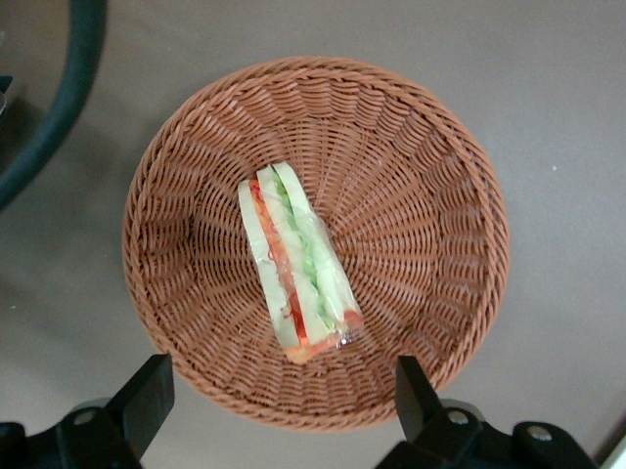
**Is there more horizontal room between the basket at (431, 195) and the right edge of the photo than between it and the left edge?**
No.

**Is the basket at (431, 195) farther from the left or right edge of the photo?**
Left.

